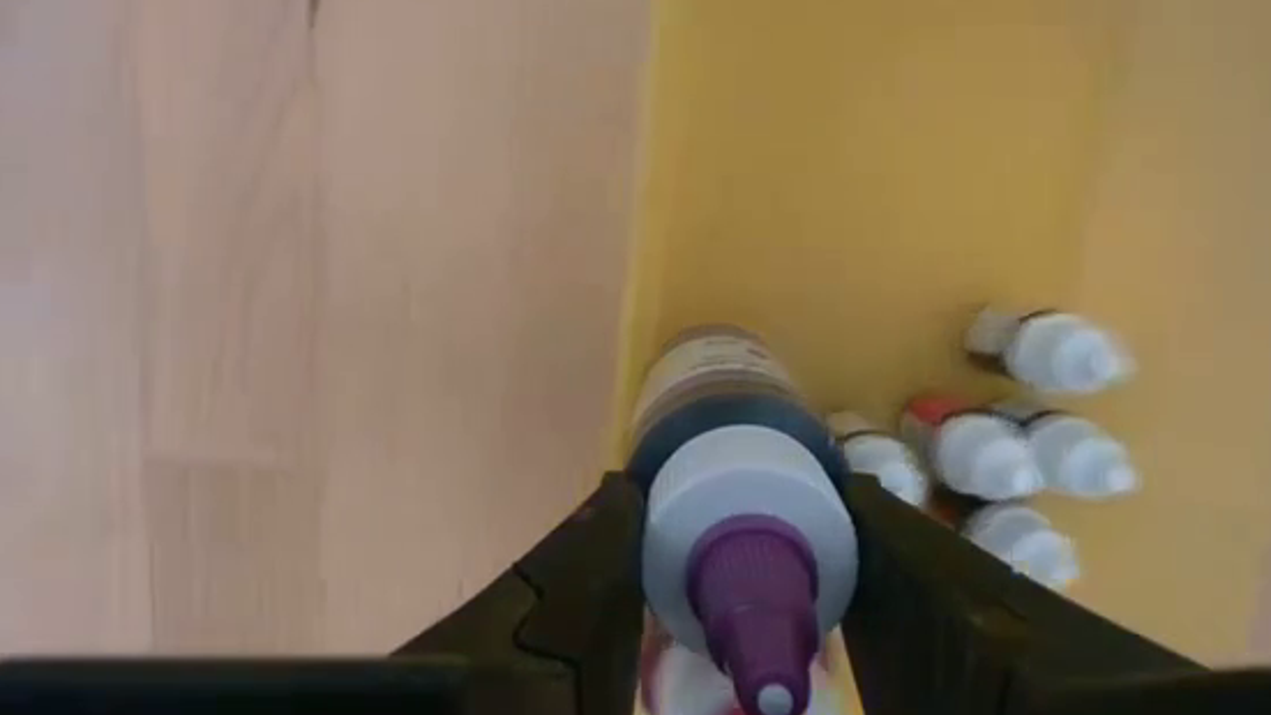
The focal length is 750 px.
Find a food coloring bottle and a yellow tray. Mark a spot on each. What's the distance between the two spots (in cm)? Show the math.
Food coloring bottle: at (750, 531), depth ~ 8.7 cm
Yellow tray: at (845, 174), depth ~ 18.9 cm
Gap across the image ~ 8.2 cm
Depth gap = 18.9 - 8.7 = 10.2 cm
Distance = sqrt(gap across the image**2 + depth gap**2) = sqrt(8.2**2 + 10.2**2) = 13.1 cm
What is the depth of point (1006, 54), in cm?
18.6
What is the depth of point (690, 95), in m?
0.184
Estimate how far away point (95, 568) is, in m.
0.196
